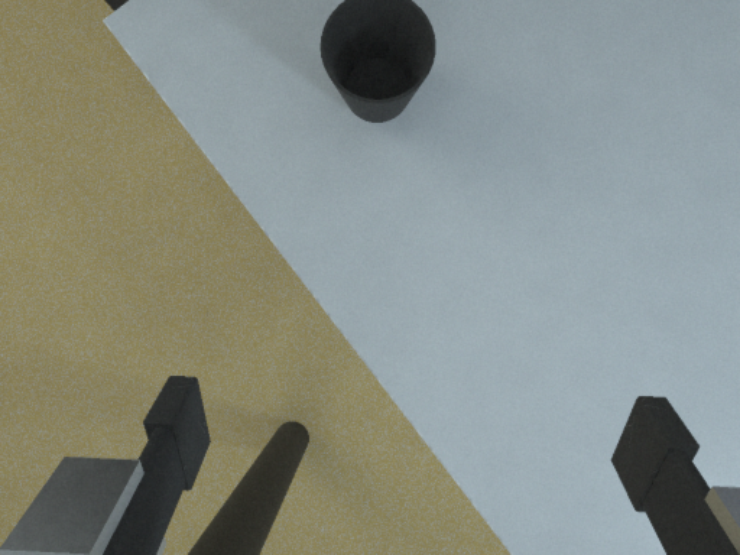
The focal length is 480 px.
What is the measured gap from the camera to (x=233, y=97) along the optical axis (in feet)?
1.487

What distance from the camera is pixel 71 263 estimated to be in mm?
1271

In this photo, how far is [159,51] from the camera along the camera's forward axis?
45.5 centimetres

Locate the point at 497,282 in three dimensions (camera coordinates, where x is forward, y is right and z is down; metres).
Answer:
(0.444, 0.119, 0.005)

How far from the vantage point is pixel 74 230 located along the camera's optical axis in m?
1.275

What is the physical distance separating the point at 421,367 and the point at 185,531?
111.7 centimetres

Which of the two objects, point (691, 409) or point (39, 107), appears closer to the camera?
point (691, 409)

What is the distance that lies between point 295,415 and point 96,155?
0.876 metres

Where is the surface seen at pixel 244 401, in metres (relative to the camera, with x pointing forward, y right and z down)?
(1.254, -0.328, 0.324)

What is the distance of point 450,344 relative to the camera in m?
0.443

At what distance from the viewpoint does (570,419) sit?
0.439 m

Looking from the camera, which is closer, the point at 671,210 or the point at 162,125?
the point at 671,210

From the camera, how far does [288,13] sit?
456 millimetres

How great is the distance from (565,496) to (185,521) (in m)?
1.128

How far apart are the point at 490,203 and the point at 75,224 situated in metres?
1.223

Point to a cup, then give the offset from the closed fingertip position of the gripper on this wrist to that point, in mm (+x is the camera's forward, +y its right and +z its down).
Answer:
(377, 55), offset (328, -3, -242)

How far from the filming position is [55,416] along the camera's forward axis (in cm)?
125.6
